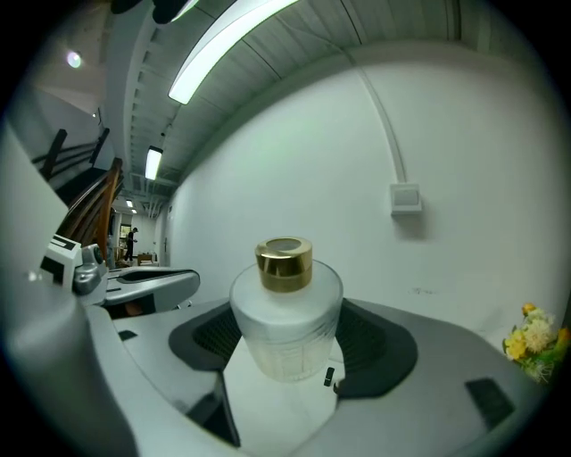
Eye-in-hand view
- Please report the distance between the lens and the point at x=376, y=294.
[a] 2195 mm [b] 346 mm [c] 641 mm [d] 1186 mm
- b
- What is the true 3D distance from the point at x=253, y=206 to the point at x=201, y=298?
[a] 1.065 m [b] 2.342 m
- a
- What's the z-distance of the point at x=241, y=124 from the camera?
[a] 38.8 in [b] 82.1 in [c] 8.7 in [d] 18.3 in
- a
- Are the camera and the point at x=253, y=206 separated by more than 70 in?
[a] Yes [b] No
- b
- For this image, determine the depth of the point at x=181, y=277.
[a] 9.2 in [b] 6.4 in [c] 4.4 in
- c
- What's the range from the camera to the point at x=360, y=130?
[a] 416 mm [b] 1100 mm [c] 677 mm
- a
